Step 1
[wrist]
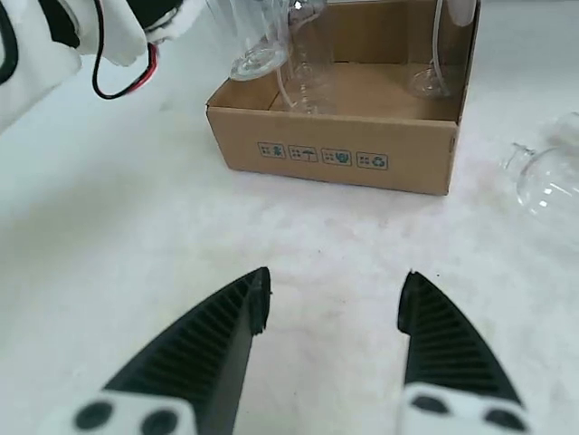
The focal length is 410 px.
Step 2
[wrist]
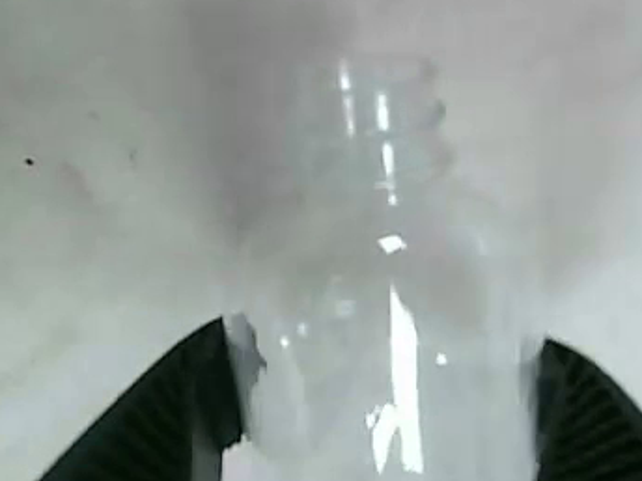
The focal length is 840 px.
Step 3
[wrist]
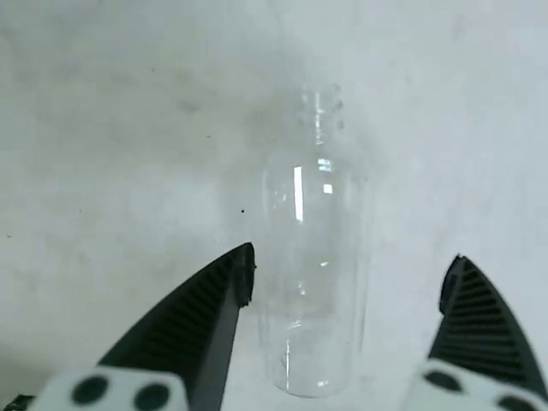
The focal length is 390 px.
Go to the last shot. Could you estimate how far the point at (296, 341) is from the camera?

18.8 cm

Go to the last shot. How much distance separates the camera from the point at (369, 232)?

16.4 cm

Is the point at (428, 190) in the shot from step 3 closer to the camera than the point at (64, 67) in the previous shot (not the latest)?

no

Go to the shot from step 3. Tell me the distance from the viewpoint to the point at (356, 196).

15.7 cm

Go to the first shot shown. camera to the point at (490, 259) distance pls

23.0 cm

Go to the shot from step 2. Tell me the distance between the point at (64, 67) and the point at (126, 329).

4.6 cm

